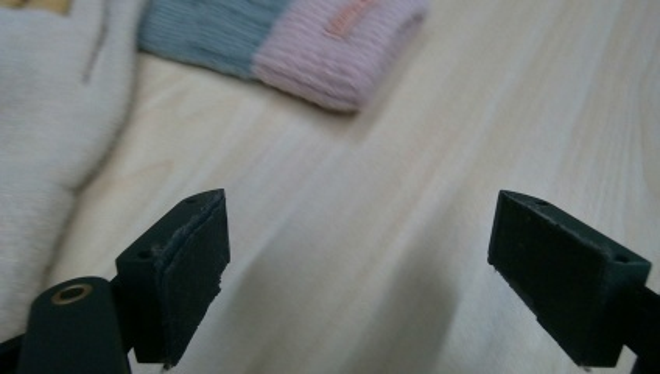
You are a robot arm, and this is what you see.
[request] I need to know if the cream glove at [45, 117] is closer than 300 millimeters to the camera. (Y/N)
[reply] Y.
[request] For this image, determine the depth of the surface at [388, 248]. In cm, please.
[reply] That's 12.1 centimeters.
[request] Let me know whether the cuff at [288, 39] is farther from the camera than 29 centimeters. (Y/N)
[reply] N.
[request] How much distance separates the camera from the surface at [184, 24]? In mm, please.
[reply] The camera is 157 millimeters from the surface at [184, 24].
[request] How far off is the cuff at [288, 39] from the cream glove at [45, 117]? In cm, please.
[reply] It's about 10.8 centimeters.
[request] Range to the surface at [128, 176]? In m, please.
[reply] Close to 0.130 meters.
